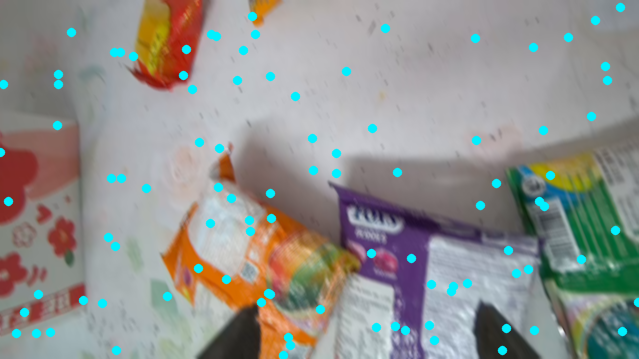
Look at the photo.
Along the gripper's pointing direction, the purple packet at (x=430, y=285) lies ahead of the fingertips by 6.9 centimeters.
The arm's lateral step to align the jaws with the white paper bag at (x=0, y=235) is 34.0 centimeters to the left.
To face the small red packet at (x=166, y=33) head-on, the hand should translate 17.6 centimeters to the left and 4.5 centimeters up.
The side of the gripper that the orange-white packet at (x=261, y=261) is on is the left.
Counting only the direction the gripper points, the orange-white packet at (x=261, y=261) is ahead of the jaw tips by 10.0 centimeters.
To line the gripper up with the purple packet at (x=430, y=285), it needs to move 4.1 centimeters to the right.
